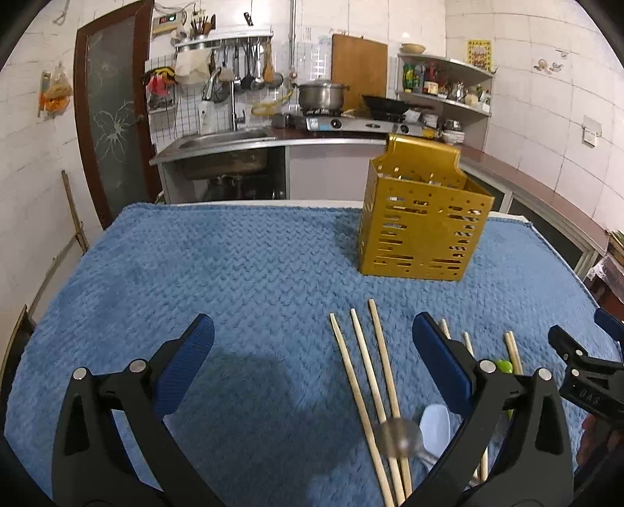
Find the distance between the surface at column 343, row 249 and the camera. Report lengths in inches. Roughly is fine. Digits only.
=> 14
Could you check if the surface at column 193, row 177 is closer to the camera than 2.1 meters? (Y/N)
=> Y
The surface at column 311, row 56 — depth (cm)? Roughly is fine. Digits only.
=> 119
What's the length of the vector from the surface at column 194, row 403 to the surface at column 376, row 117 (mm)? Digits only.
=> 1489
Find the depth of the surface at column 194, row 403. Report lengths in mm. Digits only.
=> 157
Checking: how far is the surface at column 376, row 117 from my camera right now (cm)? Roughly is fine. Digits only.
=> 124
